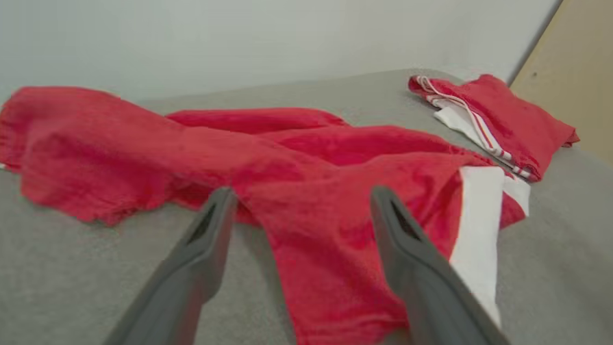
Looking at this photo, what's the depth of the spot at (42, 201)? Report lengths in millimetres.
194
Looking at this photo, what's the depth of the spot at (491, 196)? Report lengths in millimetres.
218
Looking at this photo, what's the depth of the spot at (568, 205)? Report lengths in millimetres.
338
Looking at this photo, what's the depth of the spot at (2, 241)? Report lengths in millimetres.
176
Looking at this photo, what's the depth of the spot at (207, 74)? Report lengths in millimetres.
519
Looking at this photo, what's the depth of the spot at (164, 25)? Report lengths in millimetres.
432
